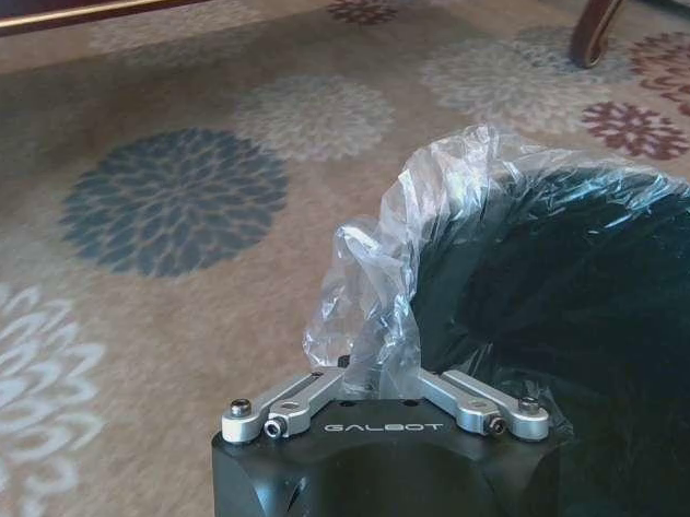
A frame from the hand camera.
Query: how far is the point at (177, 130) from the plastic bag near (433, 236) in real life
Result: 81.1 cm
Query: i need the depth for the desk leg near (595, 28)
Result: 100.2 cm
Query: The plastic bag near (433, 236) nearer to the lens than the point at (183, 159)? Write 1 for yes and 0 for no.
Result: 1
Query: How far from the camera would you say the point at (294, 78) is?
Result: 100.6 cm
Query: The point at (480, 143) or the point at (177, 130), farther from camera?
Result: The point at (177, 130)
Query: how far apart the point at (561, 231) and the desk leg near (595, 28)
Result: 106.1 cm
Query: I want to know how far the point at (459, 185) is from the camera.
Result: 18.8 cm
